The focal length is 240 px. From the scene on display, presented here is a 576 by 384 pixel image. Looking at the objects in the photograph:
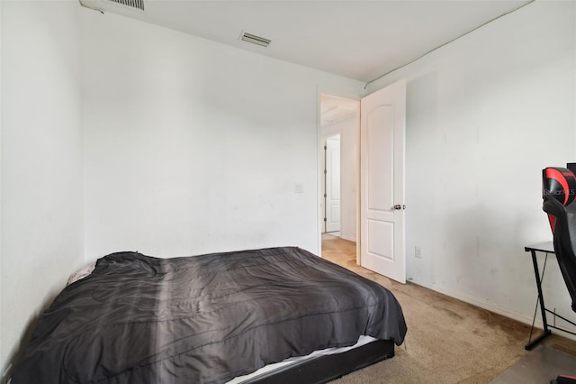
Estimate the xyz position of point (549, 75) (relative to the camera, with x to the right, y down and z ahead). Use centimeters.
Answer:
(211, -94, 192)

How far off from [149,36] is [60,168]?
5.04 feet

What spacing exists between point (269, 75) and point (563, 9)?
2.57 meters

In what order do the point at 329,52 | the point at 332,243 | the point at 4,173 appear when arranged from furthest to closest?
the point at 332,243 → the point at 329,52 → the point at 4,173

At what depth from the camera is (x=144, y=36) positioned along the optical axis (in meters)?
2.28

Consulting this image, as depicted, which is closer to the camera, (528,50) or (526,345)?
(526,345)

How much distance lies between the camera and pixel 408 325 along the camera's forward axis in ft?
6.54

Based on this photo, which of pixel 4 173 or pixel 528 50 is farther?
pixel 528 50

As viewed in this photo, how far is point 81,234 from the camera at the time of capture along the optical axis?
78.3 inches

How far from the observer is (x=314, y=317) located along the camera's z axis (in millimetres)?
1262

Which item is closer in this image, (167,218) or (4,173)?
(4,173)

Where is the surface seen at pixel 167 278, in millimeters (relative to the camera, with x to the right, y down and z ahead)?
(-859, 614, 1700)

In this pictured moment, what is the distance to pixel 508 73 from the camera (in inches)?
83.9

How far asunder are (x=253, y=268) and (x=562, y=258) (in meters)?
1.85

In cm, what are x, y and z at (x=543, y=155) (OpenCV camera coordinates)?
(208, -30, 194)

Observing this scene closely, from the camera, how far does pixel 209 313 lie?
1207 millimetres

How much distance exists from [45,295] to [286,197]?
85.8 inches

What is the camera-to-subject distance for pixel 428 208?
109 inches

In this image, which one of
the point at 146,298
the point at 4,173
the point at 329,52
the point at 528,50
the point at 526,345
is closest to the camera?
the point at 4,173

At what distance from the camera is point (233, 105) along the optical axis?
8.73 ft

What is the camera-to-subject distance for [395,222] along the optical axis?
9.59 feet

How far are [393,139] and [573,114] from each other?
142 centimetres

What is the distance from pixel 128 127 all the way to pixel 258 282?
1.85m
